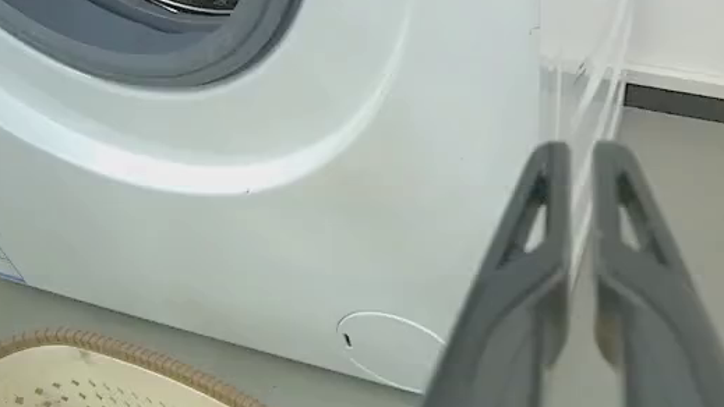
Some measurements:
How much distance separates the camera from point (155,94)? Measure in cm. Round it.

approximately 54 cm

How much distance separates the camera from point (23,305)? Measure in cm. Round it.

approximately 84 cm

How much distance separates the camera from point (11,80)? Measure in cm. Round it.

approximately 61 cm

How much distance separates the camera from point (105,121)? Measure in cm. Round it.

approximately 58 cm

